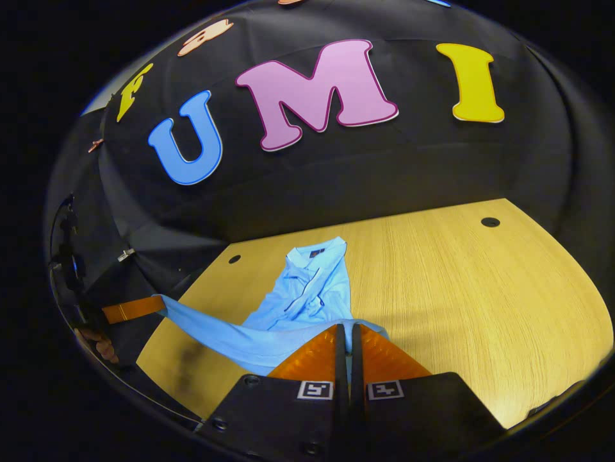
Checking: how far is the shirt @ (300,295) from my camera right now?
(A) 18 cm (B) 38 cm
B
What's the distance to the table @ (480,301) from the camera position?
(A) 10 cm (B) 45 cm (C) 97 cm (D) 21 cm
D
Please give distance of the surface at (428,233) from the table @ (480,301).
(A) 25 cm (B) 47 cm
A
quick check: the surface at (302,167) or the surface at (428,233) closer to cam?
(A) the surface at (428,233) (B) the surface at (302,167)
A
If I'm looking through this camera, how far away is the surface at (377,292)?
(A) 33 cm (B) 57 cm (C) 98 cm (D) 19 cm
A
